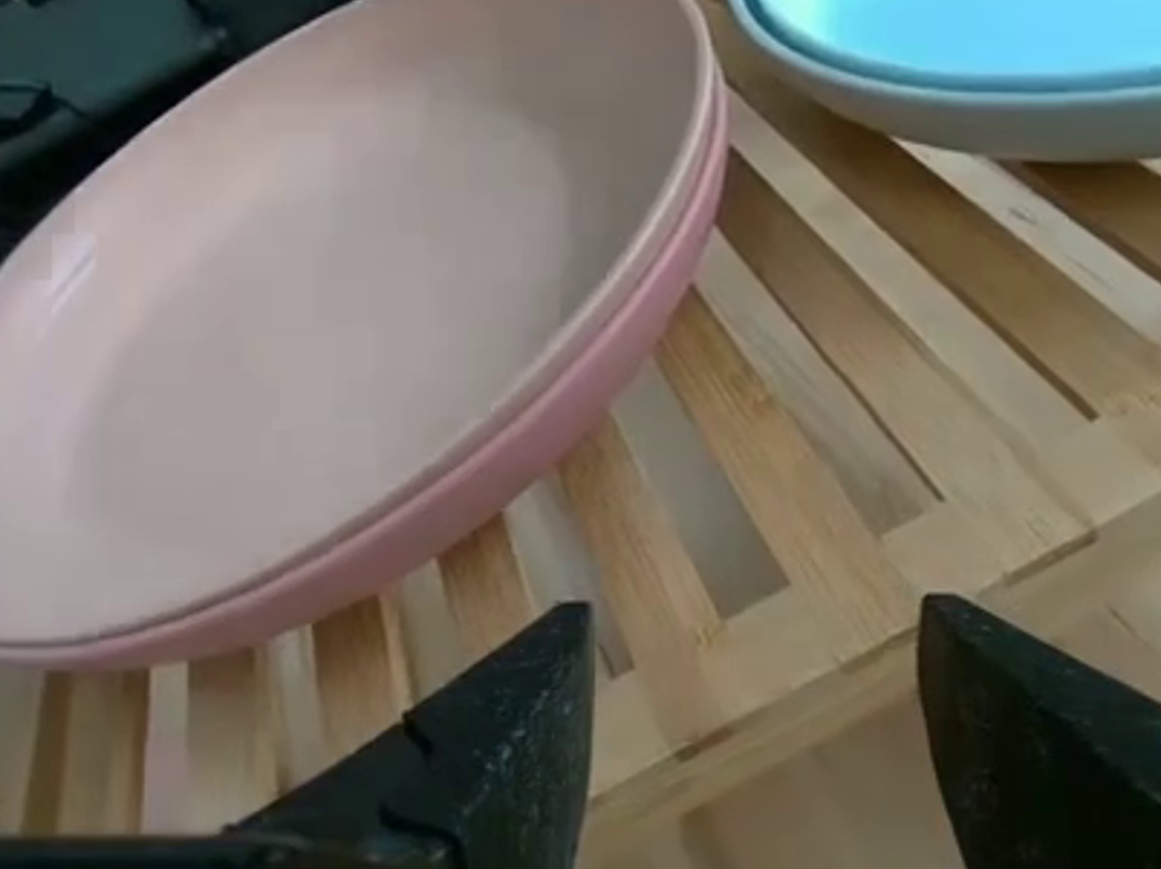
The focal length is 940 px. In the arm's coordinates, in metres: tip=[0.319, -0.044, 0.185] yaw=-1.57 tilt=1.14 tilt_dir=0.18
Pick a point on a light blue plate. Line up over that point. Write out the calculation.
Light blue plate: at (1116, 30)
Spot straight below the gripper: (813, 743)
Error right in the picture ≈ 0.081 m
Error up in the picture ≈ 0.134 m
Picture right, in the arm's axes = (cos(yaw), sin(yaw)) = (cos(-1.57), sin(-1.57)) = (0.001, -1.000)
Picture up, in the arm's axes = (-sin(yaw), cos(yaw)) = (1.000, 0.001)
Move = error right × picture right + error up × picture up = 0.081 × (0.001, -1.000) + 0.134 × (1.000, 0.001) = (0.134, -0.081) m
Target = tip + move = (0.319, -0.044) + (0.134, -0.081) = (0.453, -0.125) m
Length of the move = √(0.134² + (-0.081)²) = 0.157 m
Lined up before moving (within 0.02 m)? 0.157 ≥ 0.02, so no
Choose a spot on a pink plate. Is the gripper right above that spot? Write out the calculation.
Pink plate: at (310, 336)
Spot straight below the gripper: (813, 743)
Error right in the picture ≈ -0.099 m
Error up in the picture ≈ 0.108 m
Picture right, in the arm's axes = (cos(yaw), sin(yaw)) = (cos(-1.57), sin(-1.57)) = (0.001, -1.000)
Picture up, in the arm's axes = (-sin(yaw), cos(yaw)) = (1.000, 0.001)
Move = error right × picture right + error up × picture up = -0.099 × (0.001, -1.000) + 0.108 × (1.000, 0.001) = (0.108, 0.099) m
Target = tip + move = (0.319, -0.044) + (0.108, 0.099) = (0.427, 0.055) m
Length of the move = √(0.108² + 0.099²) = 0.147 m
Lined up (within 0.02 m)? 0.147 ≥ 0.02, so no
